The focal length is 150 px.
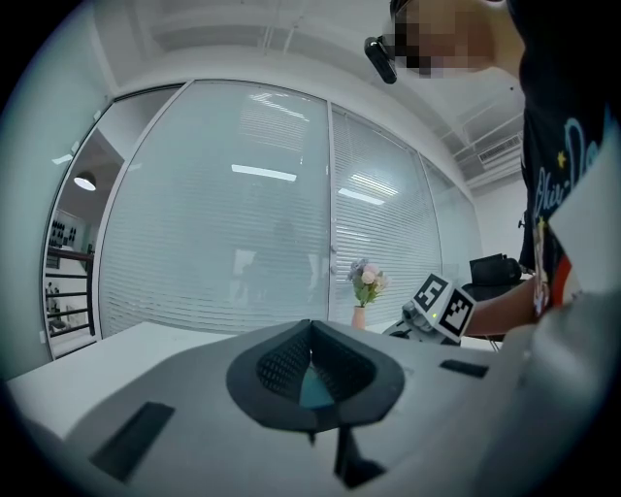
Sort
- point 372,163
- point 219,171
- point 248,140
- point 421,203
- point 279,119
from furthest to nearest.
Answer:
point 421,203 → point 372,163 → point 279,119 → point 248,140 → point 219,171

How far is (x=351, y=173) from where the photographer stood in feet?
2.62

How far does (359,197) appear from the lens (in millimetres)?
783

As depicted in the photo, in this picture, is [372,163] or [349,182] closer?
[349,182]

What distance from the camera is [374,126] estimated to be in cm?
101.5

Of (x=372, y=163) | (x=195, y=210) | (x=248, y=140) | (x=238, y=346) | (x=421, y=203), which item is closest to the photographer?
(x=238, y=346)

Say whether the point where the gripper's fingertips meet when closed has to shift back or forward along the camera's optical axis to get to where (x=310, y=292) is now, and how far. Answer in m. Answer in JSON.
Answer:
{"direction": "forward", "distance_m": 0.496}

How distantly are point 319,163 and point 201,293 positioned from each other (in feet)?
2.71

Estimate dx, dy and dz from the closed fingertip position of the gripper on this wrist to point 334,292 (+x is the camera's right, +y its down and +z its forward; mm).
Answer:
(98, 148, 523)

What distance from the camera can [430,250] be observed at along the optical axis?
3.134ft

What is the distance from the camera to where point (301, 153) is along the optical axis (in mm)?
702

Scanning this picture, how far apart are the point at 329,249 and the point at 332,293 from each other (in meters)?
0.20

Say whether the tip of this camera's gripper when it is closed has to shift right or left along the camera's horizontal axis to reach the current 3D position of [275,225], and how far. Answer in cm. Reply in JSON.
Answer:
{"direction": "left", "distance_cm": 15.8}

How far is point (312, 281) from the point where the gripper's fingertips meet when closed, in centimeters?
51.6

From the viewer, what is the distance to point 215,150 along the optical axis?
0.56 m

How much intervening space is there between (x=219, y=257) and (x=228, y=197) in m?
0.25

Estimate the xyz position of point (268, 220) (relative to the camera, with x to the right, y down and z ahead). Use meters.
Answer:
(-0.178, -0.114, 0.595)

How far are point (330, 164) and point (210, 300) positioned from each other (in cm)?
87.1

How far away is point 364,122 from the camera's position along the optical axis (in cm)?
97.9

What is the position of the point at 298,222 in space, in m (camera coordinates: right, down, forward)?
(-0.054, -0.111, 0.637)

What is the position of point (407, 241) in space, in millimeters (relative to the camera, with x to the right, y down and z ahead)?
(640, -44, 869)

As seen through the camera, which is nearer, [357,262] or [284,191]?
[357,262]

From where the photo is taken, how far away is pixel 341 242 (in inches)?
27.22

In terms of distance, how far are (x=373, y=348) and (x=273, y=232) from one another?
575 mm

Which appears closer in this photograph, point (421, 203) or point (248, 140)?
point (248, 140)

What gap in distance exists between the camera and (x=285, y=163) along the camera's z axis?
26.13 inches

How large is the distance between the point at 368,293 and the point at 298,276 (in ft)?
0.94
